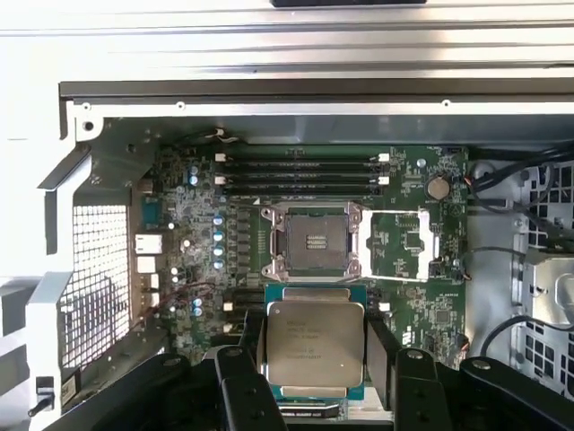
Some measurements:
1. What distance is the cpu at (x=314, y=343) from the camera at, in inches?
Its depth is about 6.2 in.
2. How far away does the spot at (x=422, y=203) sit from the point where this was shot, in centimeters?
Somewhere near 33.6 cm.
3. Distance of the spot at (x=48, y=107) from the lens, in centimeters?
Its depth is about 18.5 cm.
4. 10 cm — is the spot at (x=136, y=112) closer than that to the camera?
No.
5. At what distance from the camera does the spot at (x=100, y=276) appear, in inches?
Estimated at 10.2 in.
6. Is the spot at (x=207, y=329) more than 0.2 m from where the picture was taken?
Yes.
